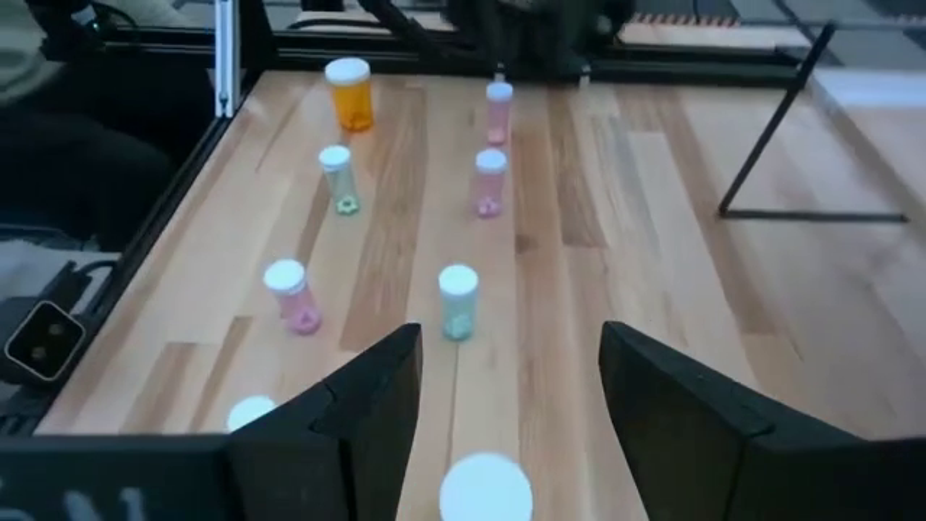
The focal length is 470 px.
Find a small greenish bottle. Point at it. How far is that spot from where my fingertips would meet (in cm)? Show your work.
Where the fingertips would meet: pixel (515, 341), depth ≈ 10.9 cm
Small greenish bottle: pixel (336, 154), depth ≈ 40.1 cm
Forward = object depth - fingertip depth = 40.1 - 10.9 = 29.2 cm
Right of the fingertips ≈ -12.5 cm
Down from the fingertips ≈ -11.1 cm
Straight-line distance = √(forward² + right² + down²) = √(29.2² + (-12.5)² + (-11.1)²) = 33.6 cm
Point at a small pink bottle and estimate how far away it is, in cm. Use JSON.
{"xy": [284, 275], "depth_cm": 31.5}
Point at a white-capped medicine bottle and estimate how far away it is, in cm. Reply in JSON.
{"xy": [457, 281], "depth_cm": 31.6}
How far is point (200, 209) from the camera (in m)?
0.441
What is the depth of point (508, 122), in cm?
54.5
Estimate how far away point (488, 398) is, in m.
0.328
